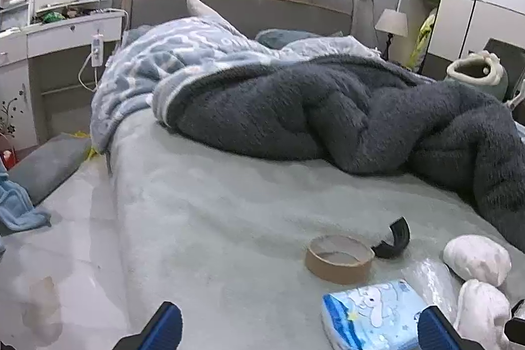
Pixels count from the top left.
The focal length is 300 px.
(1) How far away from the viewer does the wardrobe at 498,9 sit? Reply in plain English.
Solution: Seen from the camera, the wardrobe at 498,9 lies at a depth of 140.2 cm.
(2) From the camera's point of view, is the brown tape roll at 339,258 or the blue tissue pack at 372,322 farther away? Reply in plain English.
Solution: Of the blue tissue pack at 372,322 and the brown tape roll at 339,258, the one with the larger depth is the brown tape roll.
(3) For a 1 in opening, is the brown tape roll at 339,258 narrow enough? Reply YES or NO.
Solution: NO
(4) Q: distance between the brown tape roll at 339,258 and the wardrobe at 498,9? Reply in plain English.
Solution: The segment joining the brown tape roll at 339,258 and the wardrobe at 498,9 has a length of 238.9 cm.
